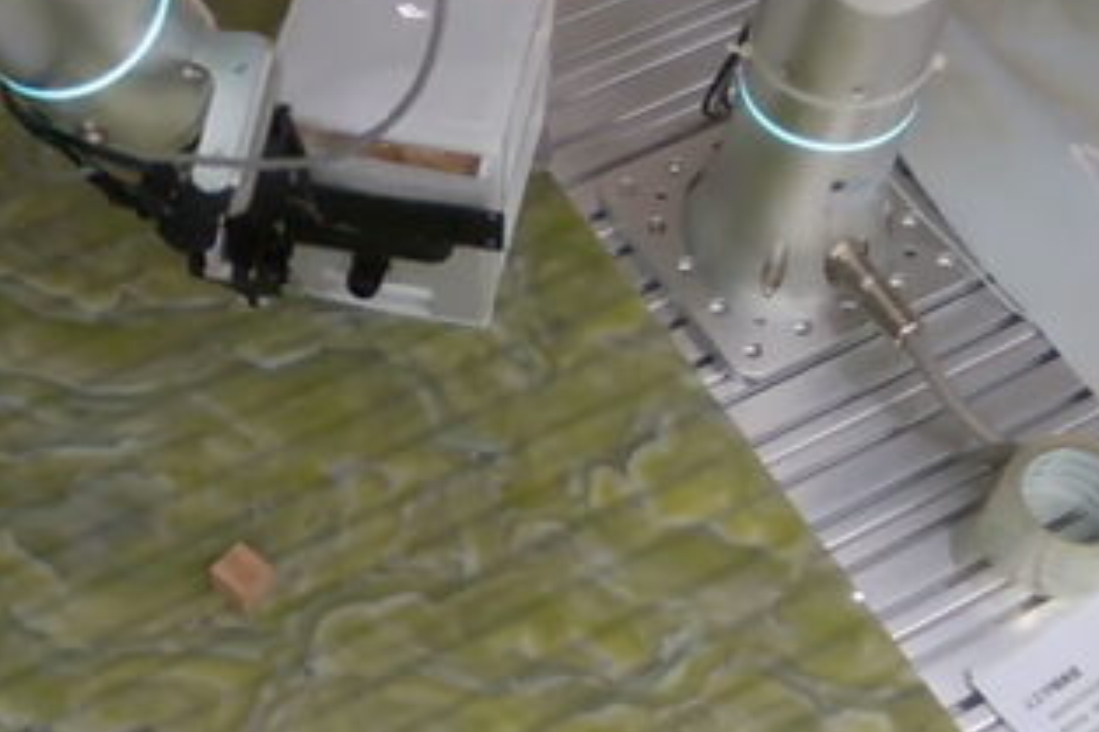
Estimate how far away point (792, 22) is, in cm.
104.5
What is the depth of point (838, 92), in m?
1.069
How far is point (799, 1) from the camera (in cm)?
103.0
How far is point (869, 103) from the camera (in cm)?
107.7
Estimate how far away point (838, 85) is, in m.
1.064
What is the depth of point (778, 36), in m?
1.065
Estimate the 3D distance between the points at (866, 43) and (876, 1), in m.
0.035
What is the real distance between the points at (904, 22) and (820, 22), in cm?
5.2
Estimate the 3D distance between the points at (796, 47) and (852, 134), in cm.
8.2
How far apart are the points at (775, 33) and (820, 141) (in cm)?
8.6
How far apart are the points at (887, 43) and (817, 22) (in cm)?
4.7
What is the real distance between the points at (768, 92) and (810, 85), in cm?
3.9
